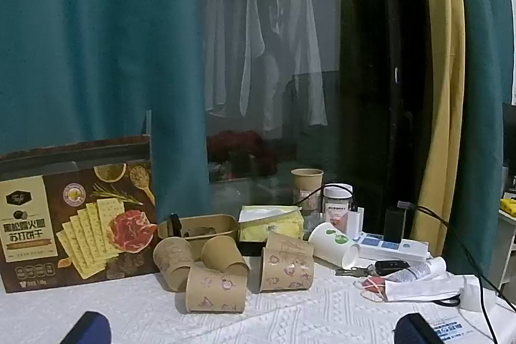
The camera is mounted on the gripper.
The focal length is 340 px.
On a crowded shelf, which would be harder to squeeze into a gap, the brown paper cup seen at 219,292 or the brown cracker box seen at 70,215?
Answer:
The brown cracker box
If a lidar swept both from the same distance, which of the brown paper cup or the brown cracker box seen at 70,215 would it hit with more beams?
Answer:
The brown cracker box
